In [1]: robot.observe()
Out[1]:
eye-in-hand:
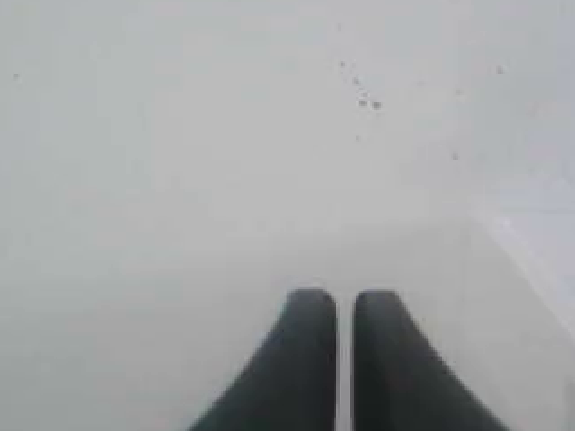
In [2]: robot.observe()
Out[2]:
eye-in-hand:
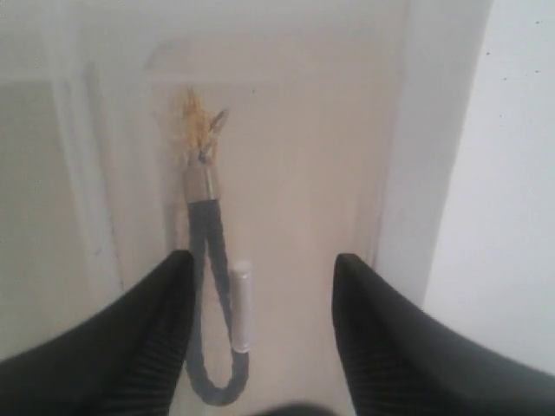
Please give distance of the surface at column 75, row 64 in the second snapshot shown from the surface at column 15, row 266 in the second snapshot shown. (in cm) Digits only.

6.6

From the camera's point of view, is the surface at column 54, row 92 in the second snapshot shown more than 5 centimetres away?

yes

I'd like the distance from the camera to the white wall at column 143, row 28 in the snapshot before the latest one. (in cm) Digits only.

62.7

